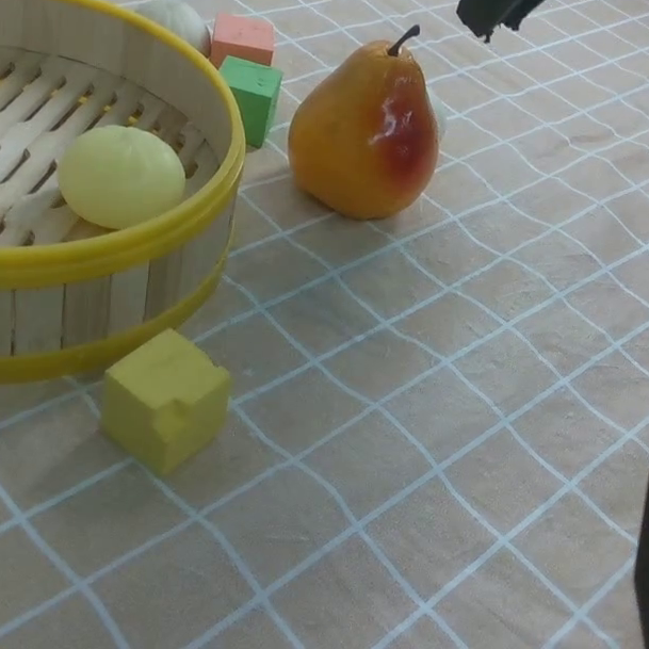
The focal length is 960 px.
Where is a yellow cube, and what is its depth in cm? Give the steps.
Location: (164, 394)
Endpoints: (125, 447), (203, 353)
Size in the image = sqrt((203 - 125)^2 + (447 - 353)^2) = 122 px
Actual size ≈ 4.8 cm
Depth = focal length * actual size / size in the image = 960 * 4.8 / 122 = 37.8 cm
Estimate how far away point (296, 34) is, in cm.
71.8
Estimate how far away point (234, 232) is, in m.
0.516
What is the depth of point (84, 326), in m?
0.395
